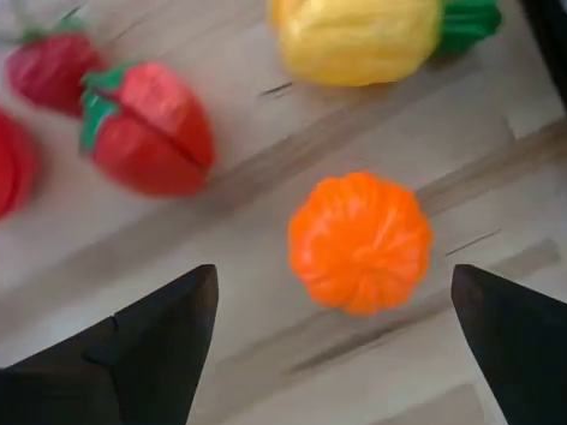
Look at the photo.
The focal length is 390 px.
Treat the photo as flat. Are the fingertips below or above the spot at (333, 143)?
below

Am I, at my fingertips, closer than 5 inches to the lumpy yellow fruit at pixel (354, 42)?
yes

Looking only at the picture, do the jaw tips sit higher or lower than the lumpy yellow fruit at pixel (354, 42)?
lower

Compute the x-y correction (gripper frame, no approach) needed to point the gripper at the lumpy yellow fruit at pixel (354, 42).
right 0.1 inches / up 2.5 inches

